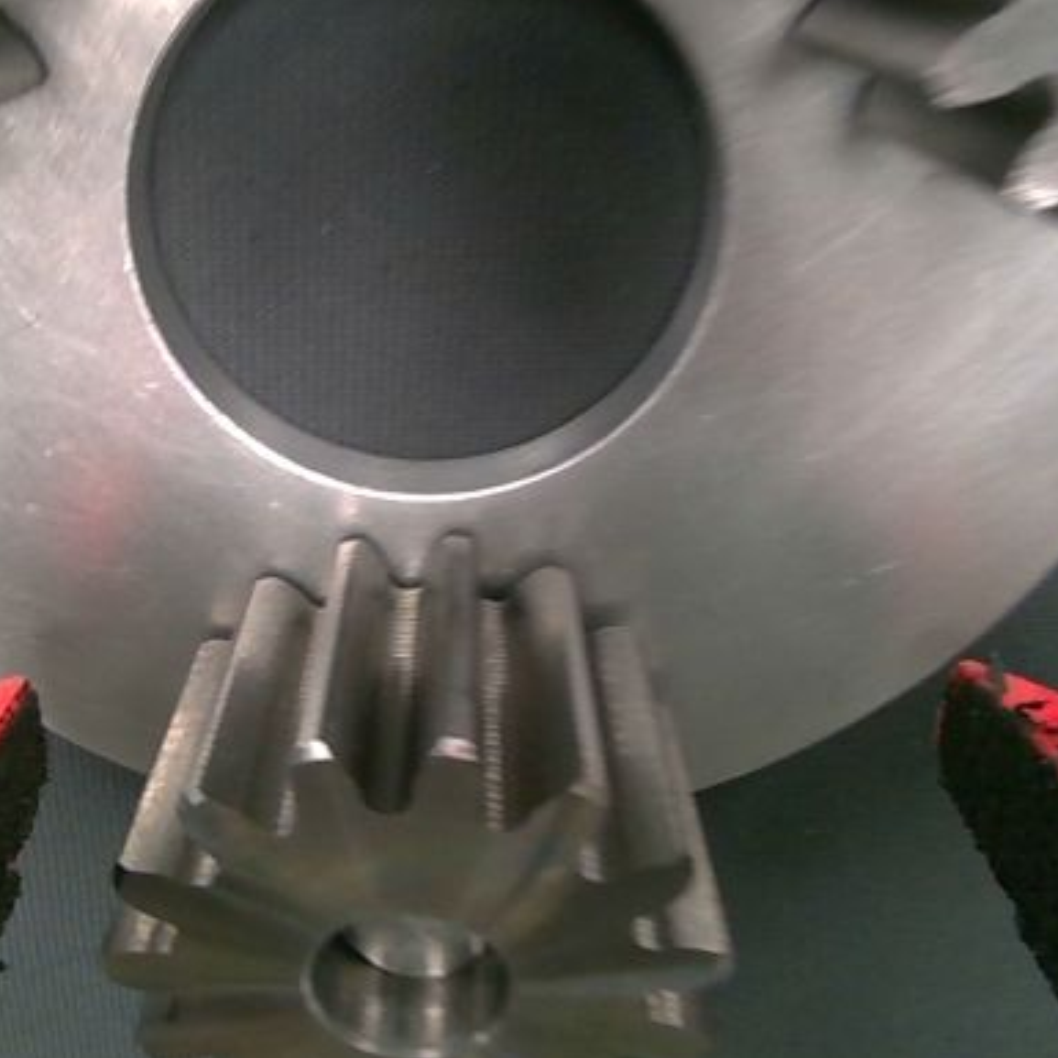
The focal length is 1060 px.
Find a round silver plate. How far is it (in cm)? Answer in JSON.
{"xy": [916, 383], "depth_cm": 9.3}
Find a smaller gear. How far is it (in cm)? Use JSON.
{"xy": [416, 869], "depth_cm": 8.1}
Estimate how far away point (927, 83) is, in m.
0.060
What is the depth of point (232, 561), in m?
0.103
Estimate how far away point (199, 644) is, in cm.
10.8
